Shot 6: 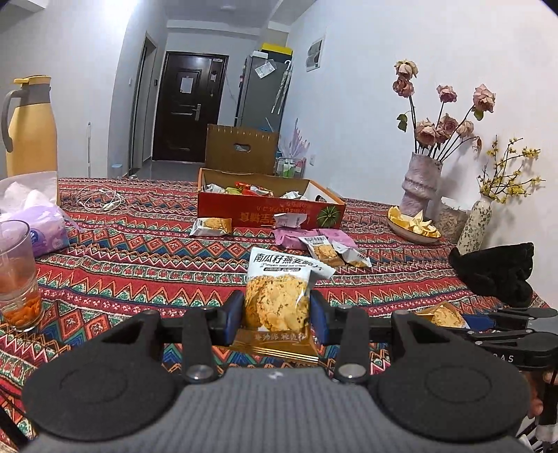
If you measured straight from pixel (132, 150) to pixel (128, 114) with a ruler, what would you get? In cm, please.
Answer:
66 centimetres
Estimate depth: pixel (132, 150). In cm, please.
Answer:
330 centimetres
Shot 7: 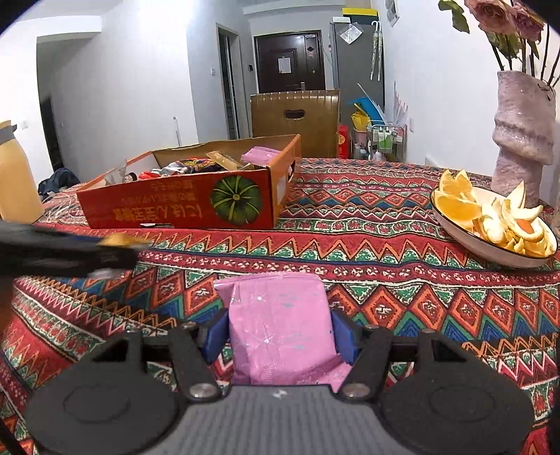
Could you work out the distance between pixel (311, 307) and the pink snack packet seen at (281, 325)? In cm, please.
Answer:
2 centimetres
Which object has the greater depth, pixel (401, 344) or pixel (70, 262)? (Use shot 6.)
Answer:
Pixel (70, 262)
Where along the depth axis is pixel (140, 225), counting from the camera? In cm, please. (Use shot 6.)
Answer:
46 centimetres
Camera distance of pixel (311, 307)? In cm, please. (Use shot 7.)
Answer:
13 centimetres
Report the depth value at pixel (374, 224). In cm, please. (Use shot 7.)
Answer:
28 centimetres
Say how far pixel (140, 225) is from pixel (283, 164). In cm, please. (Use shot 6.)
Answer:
185 centimetres
